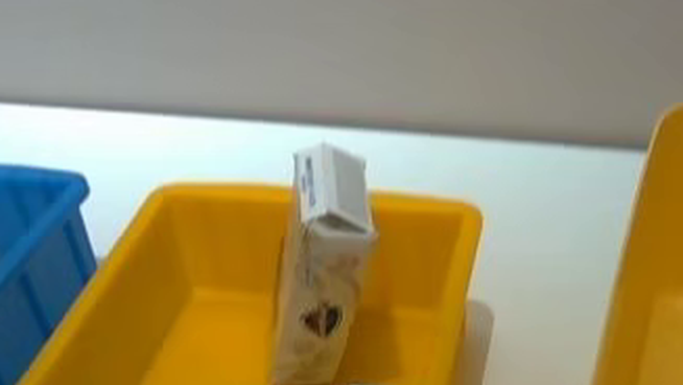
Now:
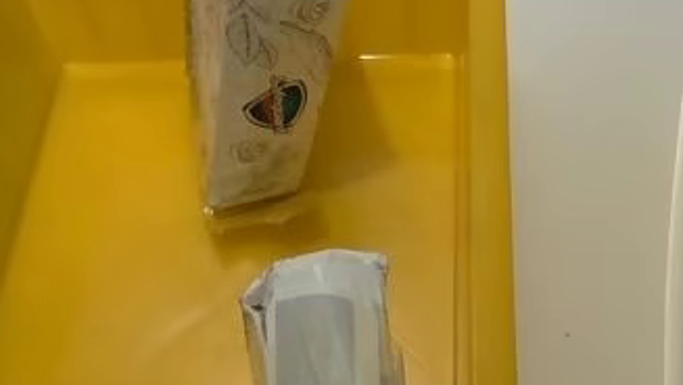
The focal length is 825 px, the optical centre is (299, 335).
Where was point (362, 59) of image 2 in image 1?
[393, 312]
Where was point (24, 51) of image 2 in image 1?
[170, 274]
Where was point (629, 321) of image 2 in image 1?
out of view
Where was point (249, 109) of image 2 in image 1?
[304, 319]
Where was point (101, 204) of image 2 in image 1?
[199, 376]
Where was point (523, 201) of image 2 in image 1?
out of view
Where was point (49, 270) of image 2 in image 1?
out of view
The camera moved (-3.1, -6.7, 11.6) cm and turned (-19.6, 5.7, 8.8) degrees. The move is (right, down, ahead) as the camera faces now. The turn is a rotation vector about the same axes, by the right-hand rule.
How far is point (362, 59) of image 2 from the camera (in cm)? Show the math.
Match in image 1: (393, 312)
Lens distortion: small
Without the rotation = (393, 312) rotated by (19.6, -5.7, -8.8) degrees = (286, 8)
Shift in x = 286 - 362 = -76 px
Pixels from centre = 286 - 299 = -13 px
Depth = (focal length * move right - pixels from centre * move ahead) / shift = (825 * (-3.1) - (-13) * 11.6) / (-76) = (-2557.5 - (-150.8)) / (-76) = -2406.7 / (-76) = 31.7 cm
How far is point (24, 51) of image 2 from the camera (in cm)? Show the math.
Match in image 1: (170, 274)
Lens distortion: small
Without the rotation = (170, 274) rotated by (19.6, -5.7, -8.8) degrees = (37, -3)
Shift in y = -3 - 51 = -54 px
Pixels from centre = -3 - 335 = -338 px
Depth = (focal length * move down - pixels from centre * move ahead) / shift = (825 * (-6.7) - (-338) * 11.6) / (-54) = (-5527.5 - (-3920.8)) / (-54) = -1606.7 / (-54) = 29.8 cm
